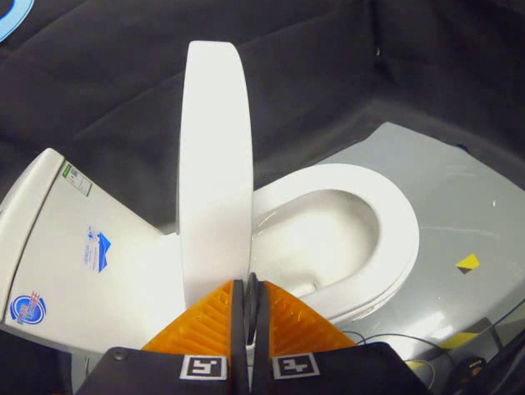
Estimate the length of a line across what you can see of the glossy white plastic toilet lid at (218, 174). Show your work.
Physical size ≈ 3.5 cm
Opposite edges: (178, 174), (252, 175)
Apparent size = √((252 − 178)² + (175 − 174)²) = 74 px
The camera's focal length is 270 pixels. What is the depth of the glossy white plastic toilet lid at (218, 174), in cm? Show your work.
Depth = focal length × physical size / apparent size = 270 × 3.5 / 74 = 12.8 cm
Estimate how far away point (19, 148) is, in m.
0.676
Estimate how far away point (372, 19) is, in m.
0.773
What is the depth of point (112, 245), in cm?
39.1
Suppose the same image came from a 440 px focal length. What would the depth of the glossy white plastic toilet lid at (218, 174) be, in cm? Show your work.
Depth = focal length × physical size / apparent size = 440 × 3.5 / 74 = 20.8 cm
